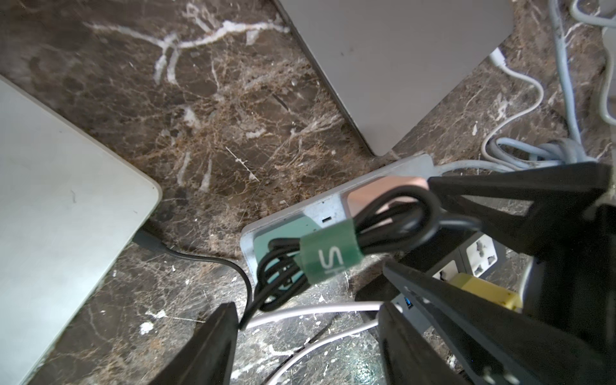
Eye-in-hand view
From the camera's point of view, is pixel [337, 350] or the silver laptop at [49, 199] farther away?
Pixel [337, 350].
the depth at pixel [228, 44] in inches?
Roughly 6.4 inches.
Is pixel [355, 33] farther from the camera than pixel [439, 211]?
Yes.
The silver laptop at [49, 199] to pixel [495, 86], how far in inches?
Roughly 15.8 inches.
Is pixel [398, 299] more than 20 inches from where the picture was taken?
No.
